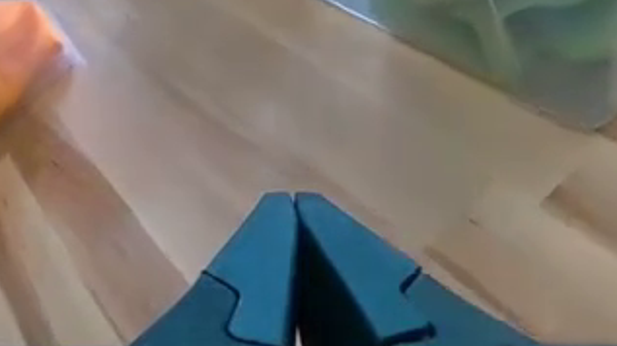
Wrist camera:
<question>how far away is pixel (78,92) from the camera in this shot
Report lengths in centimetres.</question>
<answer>Approximately 43.8 centimetres.</answer>
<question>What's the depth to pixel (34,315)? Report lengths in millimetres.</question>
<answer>Roughly 343 millimetres.</answer>
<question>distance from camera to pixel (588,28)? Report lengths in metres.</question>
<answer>About 0.259 metres.</answer>
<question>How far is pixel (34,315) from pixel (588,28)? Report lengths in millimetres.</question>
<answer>Roughly 308 millimetres in a straight line.</answer>
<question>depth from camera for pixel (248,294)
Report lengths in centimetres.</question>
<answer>7.1 centimetres.</answer>
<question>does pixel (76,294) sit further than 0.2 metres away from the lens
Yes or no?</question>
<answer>Yes.</answer>
